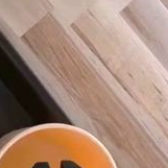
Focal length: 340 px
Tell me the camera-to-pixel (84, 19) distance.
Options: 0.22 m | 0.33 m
0.33 m
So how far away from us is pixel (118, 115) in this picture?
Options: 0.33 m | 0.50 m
0.33 m
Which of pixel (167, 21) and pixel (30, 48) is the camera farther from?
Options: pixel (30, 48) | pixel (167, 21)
pixel (167, 21)
